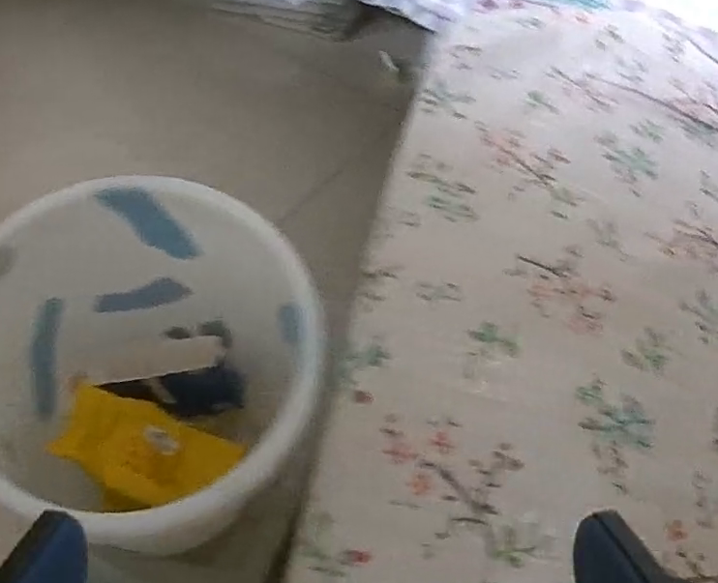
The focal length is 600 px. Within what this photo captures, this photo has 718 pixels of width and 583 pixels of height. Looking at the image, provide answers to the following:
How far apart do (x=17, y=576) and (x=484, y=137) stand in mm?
329

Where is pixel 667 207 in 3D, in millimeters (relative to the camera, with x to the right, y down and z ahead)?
(196, -57, 342)

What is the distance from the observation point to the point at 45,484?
291 mm

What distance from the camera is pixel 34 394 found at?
1.096ft

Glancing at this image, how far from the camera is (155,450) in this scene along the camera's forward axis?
0.343 m

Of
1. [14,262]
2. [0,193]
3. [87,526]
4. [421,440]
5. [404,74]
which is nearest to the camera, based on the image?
[87,526]

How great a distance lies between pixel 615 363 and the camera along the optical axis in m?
0.264

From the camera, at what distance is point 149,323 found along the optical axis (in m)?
0.385

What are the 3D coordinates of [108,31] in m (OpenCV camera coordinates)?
(-0.413, -0.452, 0.880)

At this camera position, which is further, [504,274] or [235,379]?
[235,379]

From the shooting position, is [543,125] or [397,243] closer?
[397,243]

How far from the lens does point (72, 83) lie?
2.599 ft

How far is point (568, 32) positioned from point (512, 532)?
35.4cm

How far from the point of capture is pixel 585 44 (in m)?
0.396

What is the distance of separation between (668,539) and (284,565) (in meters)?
0.260

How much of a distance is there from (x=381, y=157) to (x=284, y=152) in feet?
0.424

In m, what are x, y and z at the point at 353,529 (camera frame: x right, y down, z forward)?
(-0.001, 0.089, 0.211)

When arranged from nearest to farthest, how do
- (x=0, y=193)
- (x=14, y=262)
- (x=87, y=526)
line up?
(x=87, y=526)
(x=14, y=262)
(x=0, y=193)

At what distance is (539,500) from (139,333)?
28.5cm

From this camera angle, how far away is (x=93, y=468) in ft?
1.020

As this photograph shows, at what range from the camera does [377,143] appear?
0.807 m

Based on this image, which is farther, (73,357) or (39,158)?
(39,158)

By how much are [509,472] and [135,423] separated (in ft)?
0.753
